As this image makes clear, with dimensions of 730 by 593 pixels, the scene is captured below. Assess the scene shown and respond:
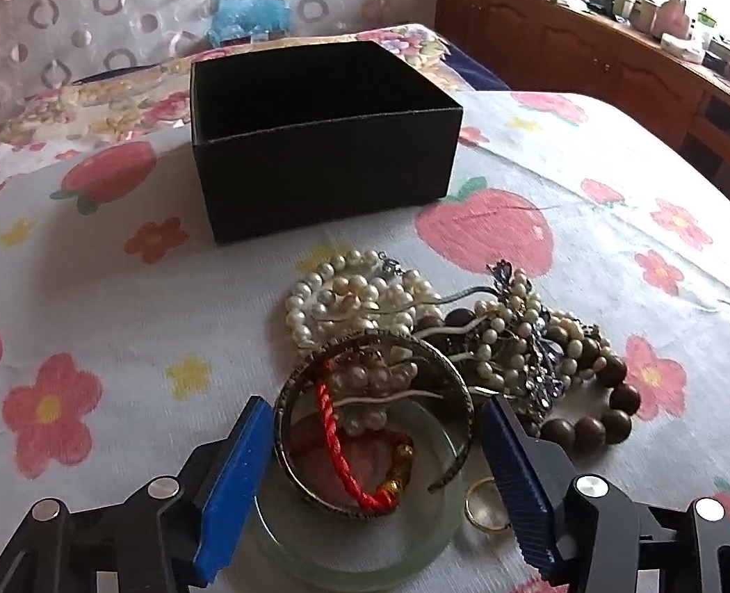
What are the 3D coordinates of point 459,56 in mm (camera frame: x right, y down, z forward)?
(292, -758, 1175)

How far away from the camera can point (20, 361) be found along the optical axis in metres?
0.149

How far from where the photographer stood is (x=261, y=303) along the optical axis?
17.9 cm

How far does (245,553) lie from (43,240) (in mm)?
211

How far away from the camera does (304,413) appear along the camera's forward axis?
0.140 meters

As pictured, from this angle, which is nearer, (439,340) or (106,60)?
(439,340)

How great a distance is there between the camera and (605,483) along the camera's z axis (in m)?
0.070

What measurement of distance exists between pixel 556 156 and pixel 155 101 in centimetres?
105.9

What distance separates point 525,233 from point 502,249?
2.2 centimetres

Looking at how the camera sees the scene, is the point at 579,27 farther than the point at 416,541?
Yes

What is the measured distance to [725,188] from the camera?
0.925 m

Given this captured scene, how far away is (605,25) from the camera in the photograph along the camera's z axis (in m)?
1.062

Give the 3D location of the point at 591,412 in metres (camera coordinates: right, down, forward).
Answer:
(0.090, 0.046, 0.148)

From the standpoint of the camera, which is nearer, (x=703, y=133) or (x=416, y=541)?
(x=416, y=541)

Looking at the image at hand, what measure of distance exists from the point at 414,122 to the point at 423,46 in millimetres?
1235

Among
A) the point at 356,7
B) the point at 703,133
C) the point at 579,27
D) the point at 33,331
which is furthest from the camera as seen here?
the point at 356,7

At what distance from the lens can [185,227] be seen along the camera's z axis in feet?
0.688

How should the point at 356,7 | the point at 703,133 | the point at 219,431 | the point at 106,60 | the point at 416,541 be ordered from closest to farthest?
the point at 416,541 → the point at 219,431 → the point at 703,133 → the point at 106,60 → the point at 356,7

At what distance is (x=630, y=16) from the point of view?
3.967ft

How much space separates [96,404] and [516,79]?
189.0cm

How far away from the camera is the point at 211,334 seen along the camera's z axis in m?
0.167

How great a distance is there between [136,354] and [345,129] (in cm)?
13.0

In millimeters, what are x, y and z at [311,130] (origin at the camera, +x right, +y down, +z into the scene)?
(-23, -70, 170)
